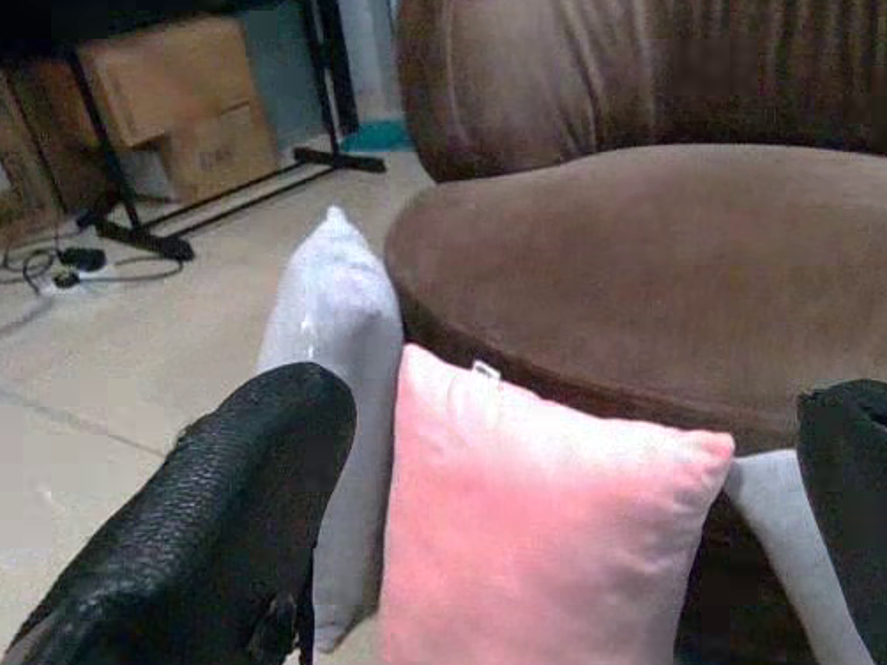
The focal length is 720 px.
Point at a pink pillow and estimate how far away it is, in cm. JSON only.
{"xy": [545, 526], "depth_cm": 48.7}
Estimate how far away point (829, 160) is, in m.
0.807
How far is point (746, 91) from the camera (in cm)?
88.8
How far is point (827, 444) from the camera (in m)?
0.092
